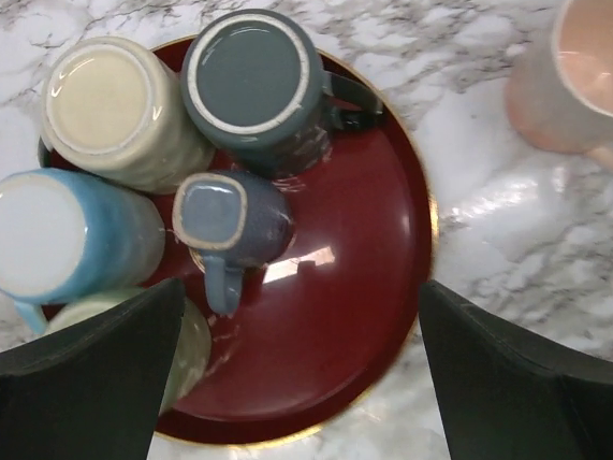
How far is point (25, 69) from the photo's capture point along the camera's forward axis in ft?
1.181

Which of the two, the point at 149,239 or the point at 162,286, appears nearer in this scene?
the point at 162,286

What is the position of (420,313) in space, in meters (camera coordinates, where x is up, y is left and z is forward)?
(-0.029, -0.039, 0.144)

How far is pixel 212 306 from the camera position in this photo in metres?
0.272

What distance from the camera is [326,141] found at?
0.308 m

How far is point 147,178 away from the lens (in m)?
0.286

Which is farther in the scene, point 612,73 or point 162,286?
point 612,73

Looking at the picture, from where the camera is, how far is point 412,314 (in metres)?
0.292

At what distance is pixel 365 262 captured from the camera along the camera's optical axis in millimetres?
313

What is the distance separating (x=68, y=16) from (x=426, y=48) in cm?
29.9

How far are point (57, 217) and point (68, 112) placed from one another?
2.51 inches

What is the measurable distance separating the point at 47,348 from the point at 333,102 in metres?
0.260

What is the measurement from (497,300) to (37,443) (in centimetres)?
29.9

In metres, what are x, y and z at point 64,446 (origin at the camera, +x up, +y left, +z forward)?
(-0.042, 0.047, 0.081)

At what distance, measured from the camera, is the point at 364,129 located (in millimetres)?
314

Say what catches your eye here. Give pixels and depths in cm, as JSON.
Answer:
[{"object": "upturned small grey mug", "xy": [232, 215], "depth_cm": 23.6}, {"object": "upright pink mug", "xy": [588, 70], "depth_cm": 27.1}, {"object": "red tray", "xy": [390, 242], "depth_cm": 31.1}]

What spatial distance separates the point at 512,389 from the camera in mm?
75

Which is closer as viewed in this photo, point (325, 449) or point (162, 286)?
point (162, 286)
